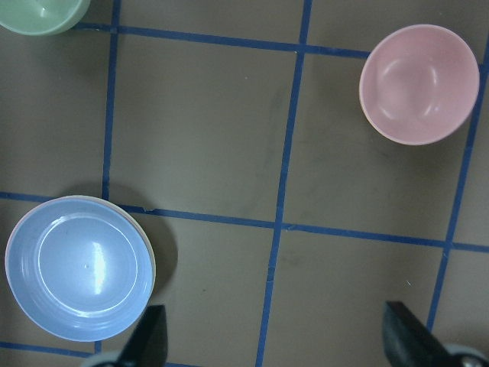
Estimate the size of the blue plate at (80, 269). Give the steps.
True size ≈ 20.9 cm
Opposite edges: (53, 199), (108, 336)
Size in the image = sqrt((108 - 53)^2 + (336 - 199)^2) = 148 px
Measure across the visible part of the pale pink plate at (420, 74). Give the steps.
True size ≈ 13.7 cm
Opposite edges: (419, 24), (419, 144)
Size in the image = 144 - 24 = 120 px
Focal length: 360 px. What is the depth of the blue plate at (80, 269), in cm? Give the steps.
Depth = focal length * true size / size in the image = 360 * 20.9 / 148 = 50.8 cm
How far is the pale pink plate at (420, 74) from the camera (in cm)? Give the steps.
Depth = focal length * true size / size in the image = 360 * 13.7 / 120 = 41.1 cm
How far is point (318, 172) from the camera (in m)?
0.49
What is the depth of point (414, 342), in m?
0.12
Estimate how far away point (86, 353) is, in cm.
54.9
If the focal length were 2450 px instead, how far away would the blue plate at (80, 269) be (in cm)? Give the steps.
Depth = focal length * true size / size in the image = 2450 * 20.9 / 148 = 346.0 cm
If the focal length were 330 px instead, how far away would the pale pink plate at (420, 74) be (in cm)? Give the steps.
Depth = focal length * true size / size in the image = 330 * 13.7 / 120 = 37.7 cm
